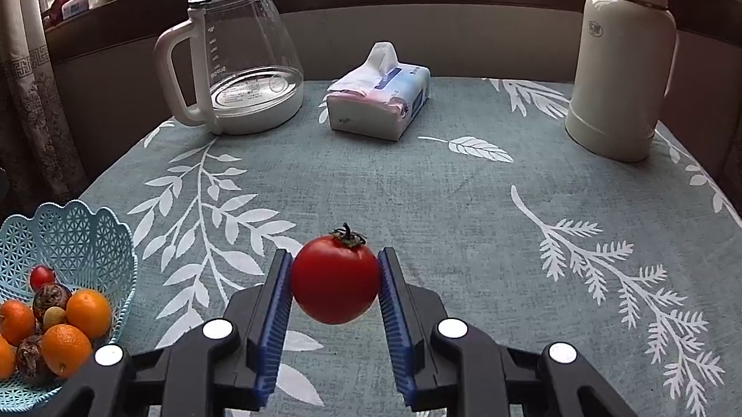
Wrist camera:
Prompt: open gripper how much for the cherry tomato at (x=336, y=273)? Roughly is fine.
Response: around 3 cm

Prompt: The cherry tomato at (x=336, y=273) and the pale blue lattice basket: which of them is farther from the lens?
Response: the pale blue lattice basket

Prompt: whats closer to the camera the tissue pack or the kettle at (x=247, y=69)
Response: the tissue pack

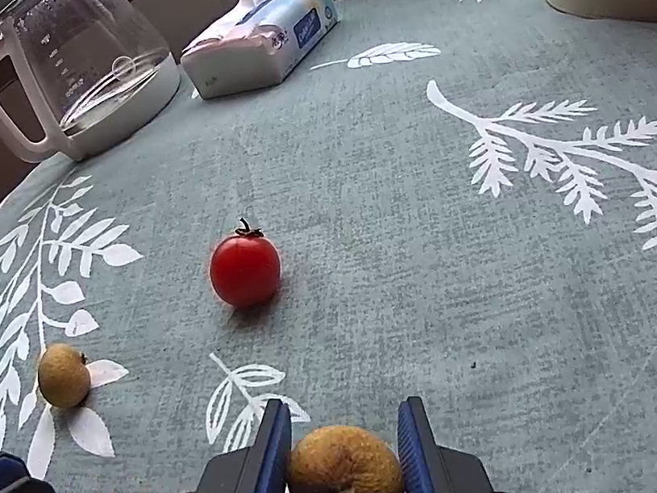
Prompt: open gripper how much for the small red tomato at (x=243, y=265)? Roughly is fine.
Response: around 3 cm

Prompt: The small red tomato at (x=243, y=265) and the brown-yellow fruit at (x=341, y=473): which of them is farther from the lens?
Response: the small red tomato

